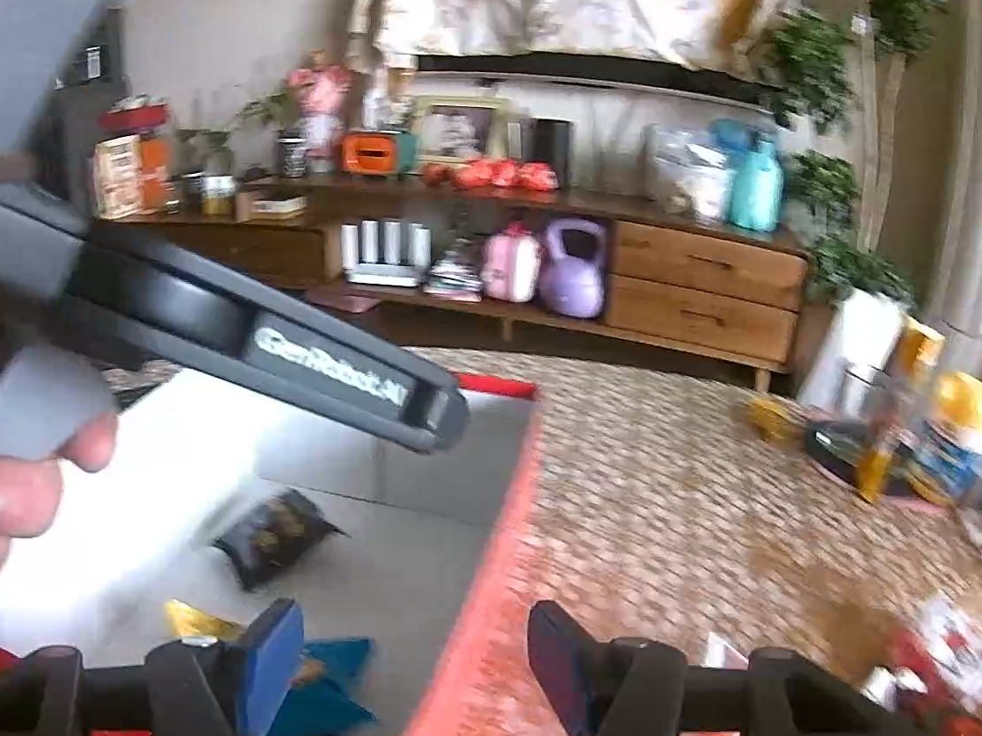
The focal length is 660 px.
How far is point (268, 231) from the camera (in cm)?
188.2
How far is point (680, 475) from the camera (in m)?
0.486
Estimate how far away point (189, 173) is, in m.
2.161
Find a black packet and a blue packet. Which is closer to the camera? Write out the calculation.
Black packet: at (272, 536), depth ≈ 37.4 cm
Blue packet: at (335, 698), depth ≈ 28.7 cm
Compare the depths: 28.7 < 37.4
Closer to the camera: blue packet
